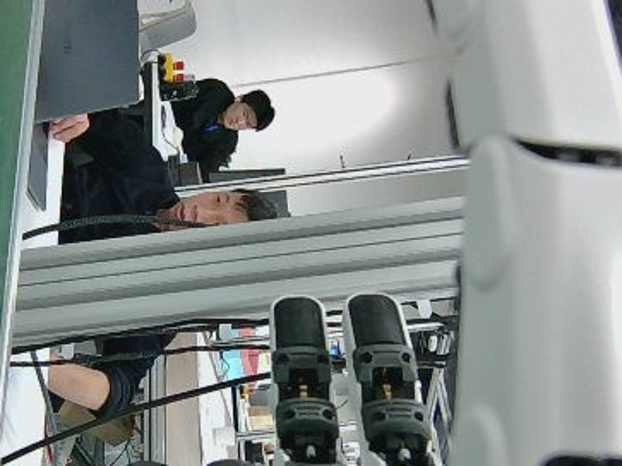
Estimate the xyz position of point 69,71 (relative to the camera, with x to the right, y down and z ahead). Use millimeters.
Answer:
(-365, -245, 1192)

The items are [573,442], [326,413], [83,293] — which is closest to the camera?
[573,442]

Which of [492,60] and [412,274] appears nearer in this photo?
[492,60]

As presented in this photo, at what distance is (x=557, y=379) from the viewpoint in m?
0.068

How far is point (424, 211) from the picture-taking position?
1.780 ft

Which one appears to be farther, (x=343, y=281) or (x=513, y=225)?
(x=343, y=281)

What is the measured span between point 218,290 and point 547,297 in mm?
459

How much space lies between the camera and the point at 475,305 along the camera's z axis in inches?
2.94

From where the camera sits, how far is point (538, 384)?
69 millimetres

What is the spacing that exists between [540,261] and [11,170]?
352 mm

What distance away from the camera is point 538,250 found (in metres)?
0.071

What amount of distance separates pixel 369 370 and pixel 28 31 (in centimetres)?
32.4

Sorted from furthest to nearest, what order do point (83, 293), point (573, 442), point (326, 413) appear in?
point (83, 293)
point (326, 413)
point (573, 442)

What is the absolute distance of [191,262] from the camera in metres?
0.527

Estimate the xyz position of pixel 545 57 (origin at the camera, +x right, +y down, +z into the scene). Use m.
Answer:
(0.021, -0.016, 0.077)

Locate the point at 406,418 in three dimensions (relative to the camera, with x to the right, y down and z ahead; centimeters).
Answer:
(2.5, 4.9, 20.8)

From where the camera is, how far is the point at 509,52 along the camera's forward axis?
3.05 inches

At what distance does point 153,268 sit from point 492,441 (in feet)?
1.548

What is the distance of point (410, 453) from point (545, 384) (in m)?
0.141

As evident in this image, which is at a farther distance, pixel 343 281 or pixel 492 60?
pixel 343 281

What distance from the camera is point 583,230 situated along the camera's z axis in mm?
71

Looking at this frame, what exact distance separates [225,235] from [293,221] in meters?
0.047

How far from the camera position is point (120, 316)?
515 millimetres
